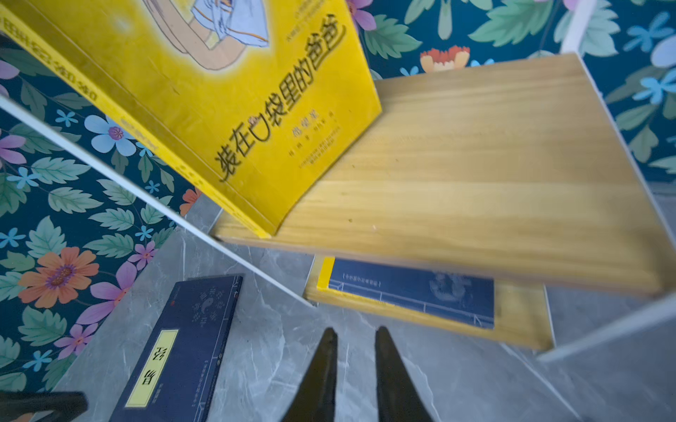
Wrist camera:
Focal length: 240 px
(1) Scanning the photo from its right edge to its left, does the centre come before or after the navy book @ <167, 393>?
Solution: Before
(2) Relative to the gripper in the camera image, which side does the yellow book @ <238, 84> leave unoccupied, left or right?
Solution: Right
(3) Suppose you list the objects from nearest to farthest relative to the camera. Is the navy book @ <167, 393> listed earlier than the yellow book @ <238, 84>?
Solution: No
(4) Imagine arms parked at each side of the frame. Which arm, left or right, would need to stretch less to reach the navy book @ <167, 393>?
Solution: Left
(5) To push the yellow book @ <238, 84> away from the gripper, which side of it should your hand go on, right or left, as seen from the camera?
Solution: Right
